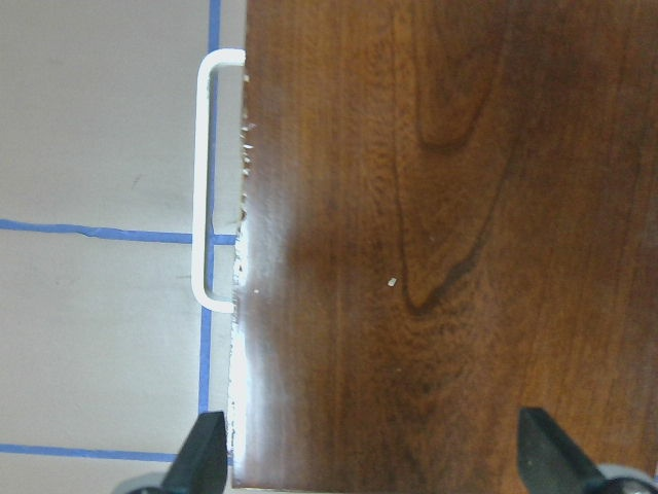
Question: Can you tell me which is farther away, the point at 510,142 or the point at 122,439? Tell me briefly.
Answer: It would be the point at 122,439.

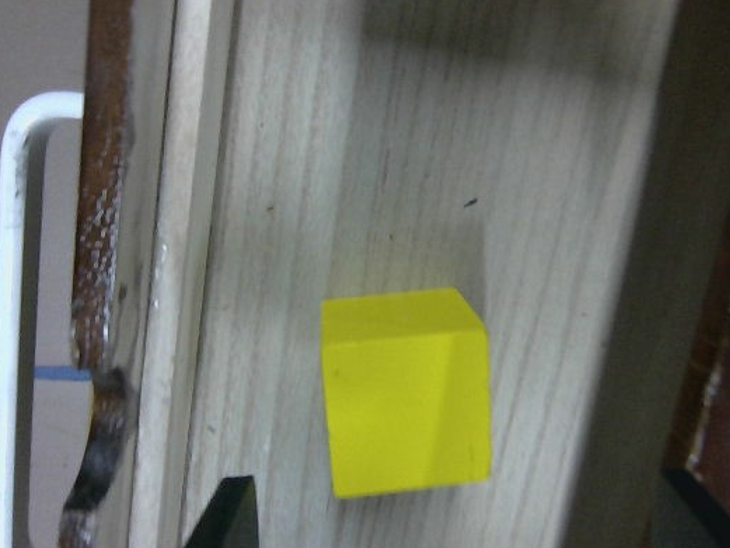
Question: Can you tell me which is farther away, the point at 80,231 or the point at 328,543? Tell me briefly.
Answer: It would be the point at 328,543.

